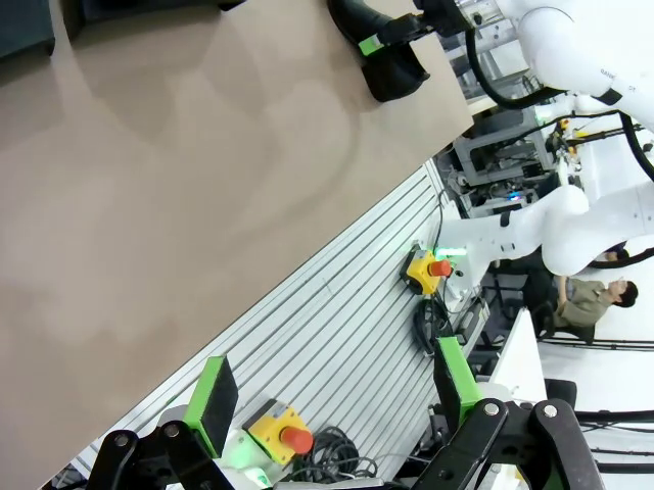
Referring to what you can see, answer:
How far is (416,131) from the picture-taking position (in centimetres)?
71.3

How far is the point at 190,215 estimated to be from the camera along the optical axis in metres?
0.387

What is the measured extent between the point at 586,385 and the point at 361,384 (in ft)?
7.998

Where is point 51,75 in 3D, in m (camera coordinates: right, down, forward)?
(-0.288, -0.183, 0.276)

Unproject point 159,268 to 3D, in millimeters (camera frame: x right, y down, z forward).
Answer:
(-175, 19, 357)

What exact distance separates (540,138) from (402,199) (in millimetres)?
1714

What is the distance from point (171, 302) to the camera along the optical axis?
14.25 inches

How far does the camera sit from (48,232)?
0.914ft

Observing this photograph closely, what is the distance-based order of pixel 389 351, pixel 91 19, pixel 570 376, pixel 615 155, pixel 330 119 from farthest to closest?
pixel 570 376, pixel 615 155, pixel 389 351, pixel 330 119, pixel 91 19

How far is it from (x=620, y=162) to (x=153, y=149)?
9.468 ft

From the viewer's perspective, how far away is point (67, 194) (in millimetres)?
294

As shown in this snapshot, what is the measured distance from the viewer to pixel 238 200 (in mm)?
430

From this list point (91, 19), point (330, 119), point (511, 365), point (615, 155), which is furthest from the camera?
point (615, 155)

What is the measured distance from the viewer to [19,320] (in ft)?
0.823

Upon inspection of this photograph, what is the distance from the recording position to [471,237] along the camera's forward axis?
2.849ft

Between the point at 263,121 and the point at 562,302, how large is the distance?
2650 mm

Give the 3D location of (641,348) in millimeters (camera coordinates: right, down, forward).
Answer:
(2380, 745, 2026)

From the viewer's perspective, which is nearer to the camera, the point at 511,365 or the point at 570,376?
the point at 511,365

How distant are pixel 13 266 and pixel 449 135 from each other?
84.8 centimetres

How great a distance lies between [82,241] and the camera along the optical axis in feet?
0.992

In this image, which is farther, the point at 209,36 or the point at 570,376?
the point at 570,376

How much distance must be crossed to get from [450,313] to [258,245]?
67.2cm
